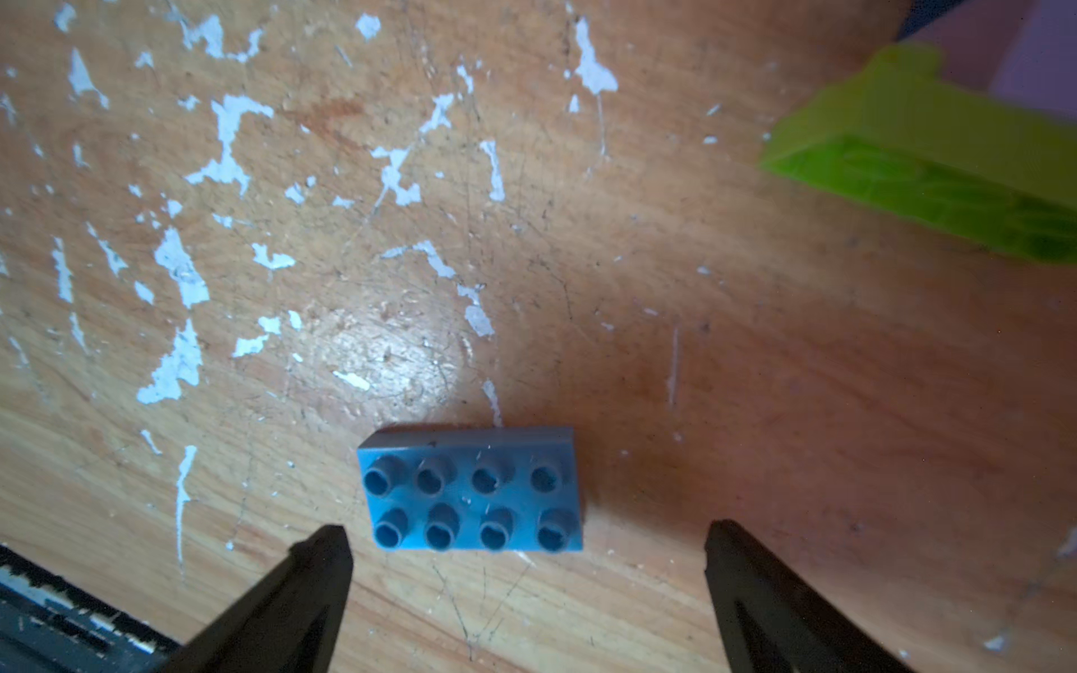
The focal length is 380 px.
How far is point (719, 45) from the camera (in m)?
0.085
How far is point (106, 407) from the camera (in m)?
0.138
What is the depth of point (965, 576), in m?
0.100
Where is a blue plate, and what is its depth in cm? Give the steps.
Location: (472, 495)
Endpoints: (365, 490), (579, 490)
Apparent size = 579 − 365 = 214 px
Actual size ≈ 6.2 cm
Depth = focal length × actual size ÷ apparent size = 380 × 6.2 ÷ 214 = 11.0 cm
